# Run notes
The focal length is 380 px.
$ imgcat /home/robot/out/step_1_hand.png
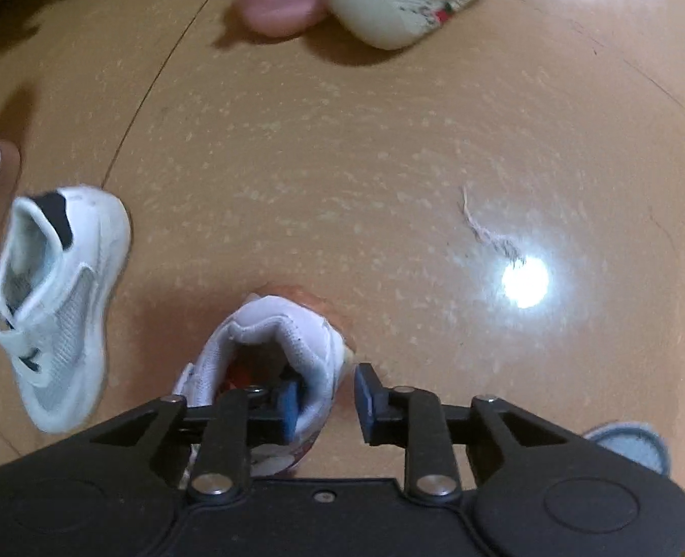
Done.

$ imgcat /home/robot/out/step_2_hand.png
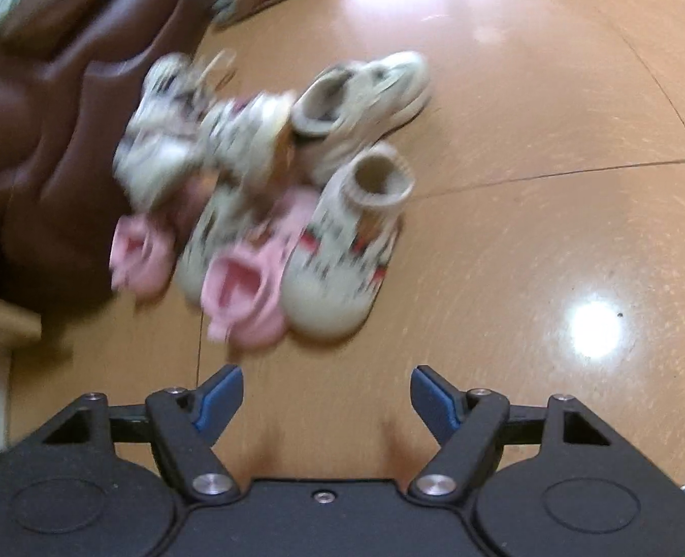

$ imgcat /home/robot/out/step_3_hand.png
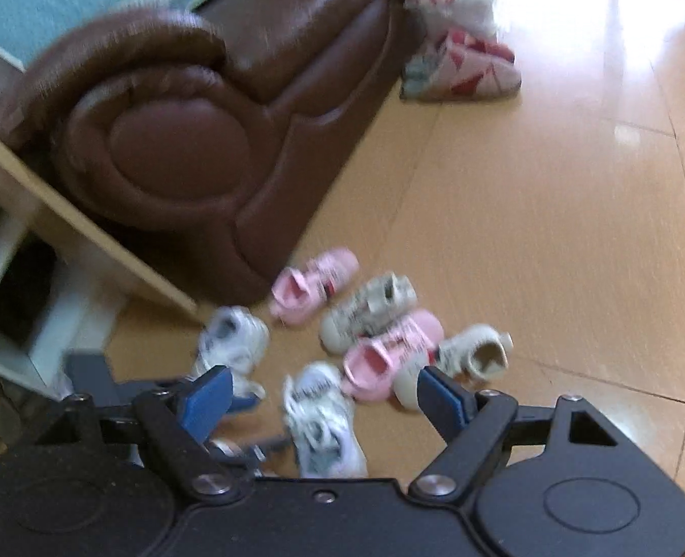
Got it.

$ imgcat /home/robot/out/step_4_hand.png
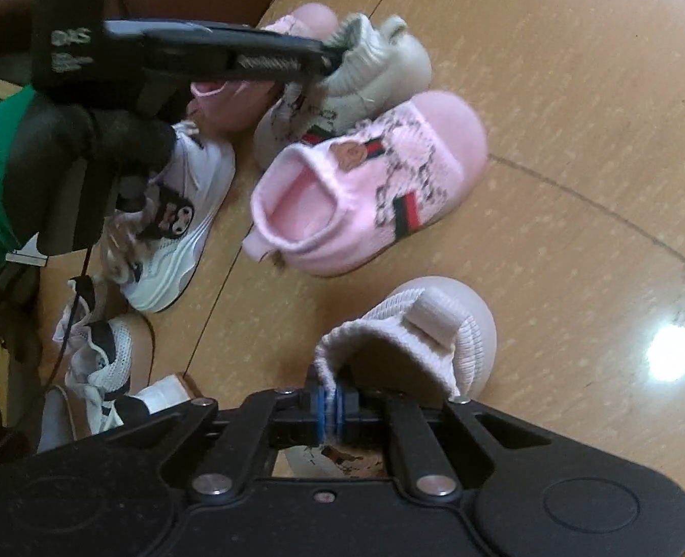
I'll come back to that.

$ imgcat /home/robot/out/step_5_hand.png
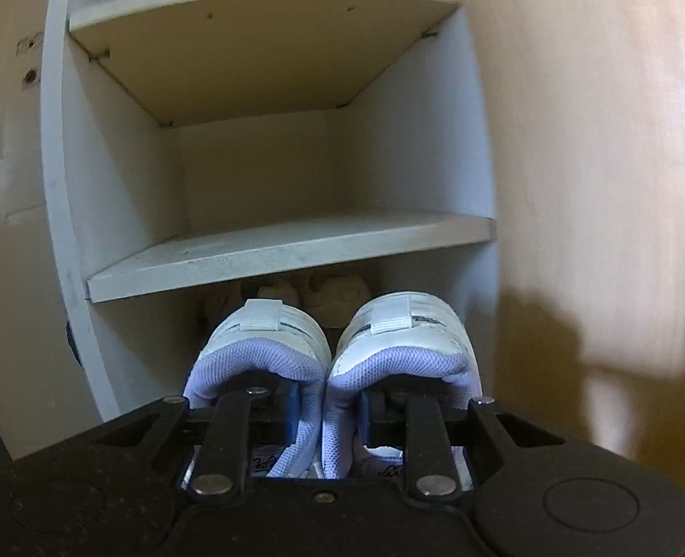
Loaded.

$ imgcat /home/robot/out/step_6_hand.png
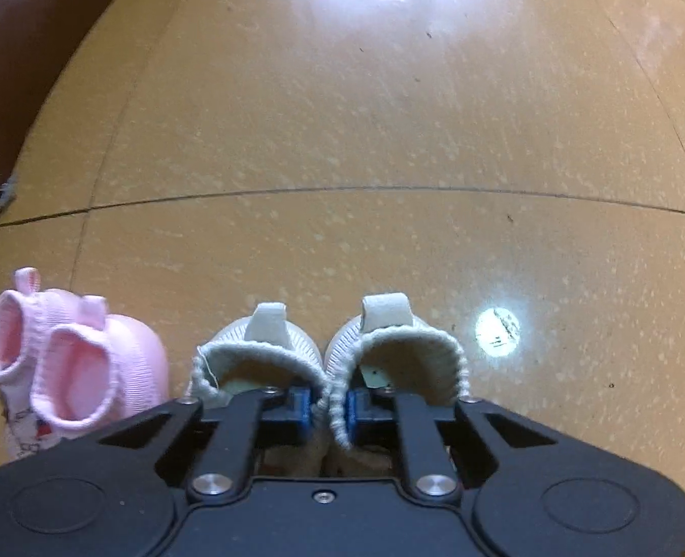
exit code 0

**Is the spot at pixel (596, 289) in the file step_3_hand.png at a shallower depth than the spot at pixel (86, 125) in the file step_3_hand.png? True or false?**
false

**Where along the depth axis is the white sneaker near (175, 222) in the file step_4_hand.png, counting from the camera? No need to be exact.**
26 cm

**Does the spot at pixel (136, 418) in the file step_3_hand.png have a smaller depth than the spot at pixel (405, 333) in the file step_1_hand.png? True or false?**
true

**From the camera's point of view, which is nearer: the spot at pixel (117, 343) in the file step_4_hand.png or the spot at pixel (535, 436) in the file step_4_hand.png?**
the spot at pixel (535, 436) in the file step_4_hand.png

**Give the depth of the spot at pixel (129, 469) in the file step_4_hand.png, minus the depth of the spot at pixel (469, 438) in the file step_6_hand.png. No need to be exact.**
-2 cm

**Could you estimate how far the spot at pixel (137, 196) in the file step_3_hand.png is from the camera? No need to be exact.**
38 cm

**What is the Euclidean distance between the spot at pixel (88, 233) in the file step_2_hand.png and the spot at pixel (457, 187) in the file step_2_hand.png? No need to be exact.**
39 cm

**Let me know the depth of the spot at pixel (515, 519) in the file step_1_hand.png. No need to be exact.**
4 cm

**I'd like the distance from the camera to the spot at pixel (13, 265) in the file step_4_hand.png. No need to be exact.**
53 cm

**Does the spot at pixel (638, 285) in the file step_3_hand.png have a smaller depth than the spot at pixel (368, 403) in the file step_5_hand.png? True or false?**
false

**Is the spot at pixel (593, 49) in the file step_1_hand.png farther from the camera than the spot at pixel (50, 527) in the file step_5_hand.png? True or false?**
true

